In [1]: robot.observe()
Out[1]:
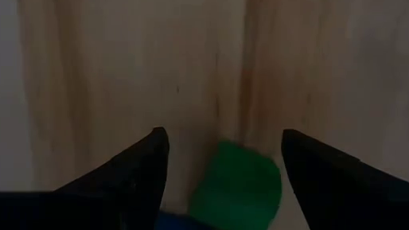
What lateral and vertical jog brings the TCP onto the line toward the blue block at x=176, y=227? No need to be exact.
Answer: 2 cm left, 4 cm down
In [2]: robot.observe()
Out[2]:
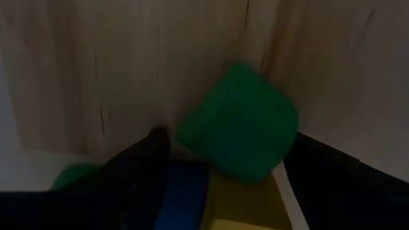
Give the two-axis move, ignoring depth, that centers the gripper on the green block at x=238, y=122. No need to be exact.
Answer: 0 cm right, 2 cm up
